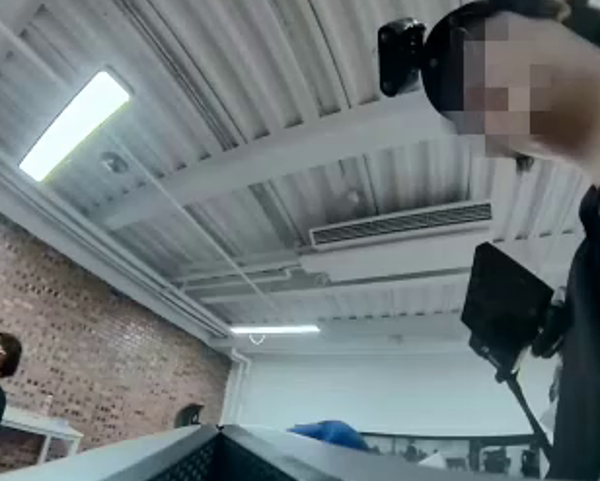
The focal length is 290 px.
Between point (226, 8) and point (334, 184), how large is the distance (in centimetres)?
143.1

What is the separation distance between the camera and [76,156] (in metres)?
2.08

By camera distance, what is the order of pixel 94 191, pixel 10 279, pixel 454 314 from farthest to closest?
pixel 454 314 > pixel 94 191 > pixel 10 279

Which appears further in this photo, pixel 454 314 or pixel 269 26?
pixel 454 314

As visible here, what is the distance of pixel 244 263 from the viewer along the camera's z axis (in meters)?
3.20

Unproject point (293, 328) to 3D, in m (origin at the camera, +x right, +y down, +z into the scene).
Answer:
(-0.052, 1.010, 3.365)

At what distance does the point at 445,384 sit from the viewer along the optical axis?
359.3cm

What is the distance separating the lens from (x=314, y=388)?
4.04 m

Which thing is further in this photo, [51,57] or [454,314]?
[454,314]

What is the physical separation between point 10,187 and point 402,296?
4408 millimetres

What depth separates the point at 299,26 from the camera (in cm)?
148.2

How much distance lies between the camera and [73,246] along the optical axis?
2.41m

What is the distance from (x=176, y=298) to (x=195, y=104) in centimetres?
241.1

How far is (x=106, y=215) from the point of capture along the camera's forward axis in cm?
245.4

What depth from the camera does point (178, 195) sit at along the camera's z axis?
217.2 centimetres

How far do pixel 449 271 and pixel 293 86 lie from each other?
7.648 feet

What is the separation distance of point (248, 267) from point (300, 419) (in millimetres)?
2484

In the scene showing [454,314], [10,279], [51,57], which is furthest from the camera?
[454,314]

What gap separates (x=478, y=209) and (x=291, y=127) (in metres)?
1.52

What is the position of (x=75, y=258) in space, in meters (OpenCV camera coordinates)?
(-2.258, 0.136, 2.413)

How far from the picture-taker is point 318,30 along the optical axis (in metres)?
1.49

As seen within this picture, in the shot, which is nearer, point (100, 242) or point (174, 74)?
point (174, 74)

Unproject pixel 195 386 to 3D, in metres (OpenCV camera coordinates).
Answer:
(-1.461, 2.190, 3.854)
